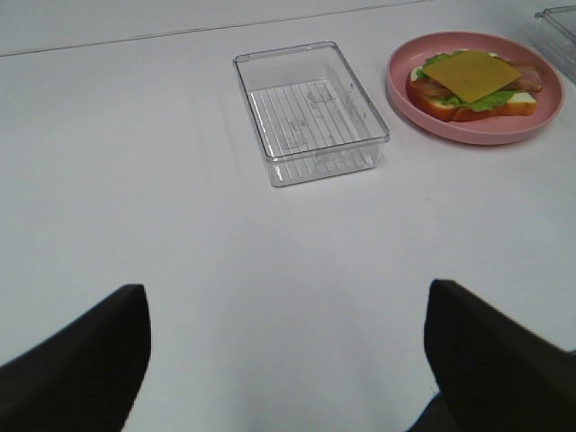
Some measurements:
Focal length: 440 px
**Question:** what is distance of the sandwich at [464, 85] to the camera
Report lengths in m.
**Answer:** 0.533 m

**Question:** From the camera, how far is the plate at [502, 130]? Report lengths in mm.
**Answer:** 524 mm

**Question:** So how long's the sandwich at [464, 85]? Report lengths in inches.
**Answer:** 6.4 in

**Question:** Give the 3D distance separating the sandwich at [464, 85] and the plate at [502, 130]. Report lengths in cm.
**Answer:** 6.9 cm

